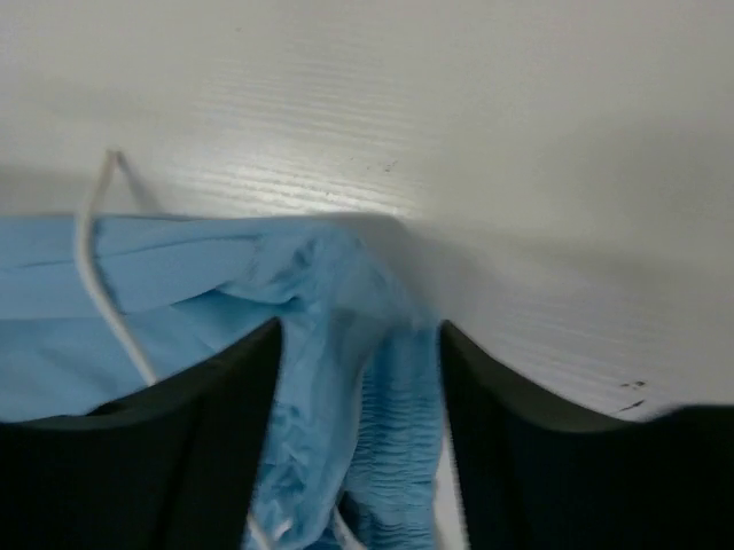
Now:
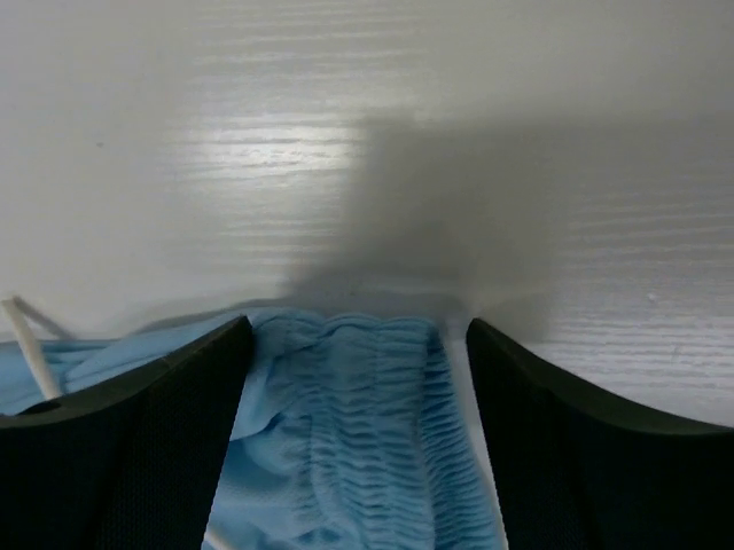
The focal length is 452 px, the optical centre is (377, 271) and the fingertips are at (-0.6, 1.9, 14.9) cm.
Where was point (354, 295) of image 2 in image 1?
[388, 172]
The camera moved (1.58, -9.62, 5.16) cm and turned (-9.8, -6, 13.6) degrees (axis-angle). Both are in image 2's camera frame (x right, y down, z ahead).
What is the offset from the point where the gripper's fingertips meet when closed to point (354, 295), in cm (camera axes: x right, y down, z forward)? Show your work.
Match in image 1: (388, 172)
Lens distortion: small
Corrected for the turn = (388, 172) rotated by (9.8, 6, -13.6) degrees = (403, 81)
Disparity in y = 81 - 295 = -214 px
Pixels from centre = 81 - 271 = -190 px
Depth = (focal length · move down - pixels from centre · move ahead) / disparity = (452 · (-9.62) - (-190) · 5.16) / (-214) = (-4348.24 - (-980.4)) / (-214) = -3367.84 / (-214) = 15.7 cm
Right of the camera = (x - centre x) · depth / focal length = (354 - 377) · 15.7 / 452 = -0.8 cm
Down from the camera = (y - centre y) · depth / focal length = (295 - 271) · 15.7 / 452 = 0.8 cm
From the fingertips = (right, down, depth) - fingertips = (-0.8, 0.8, 15.7) - (-0.6, 1.9, 14.9) = (-0.2, -1.1, 0.8) cm
Between the fingers? maybe
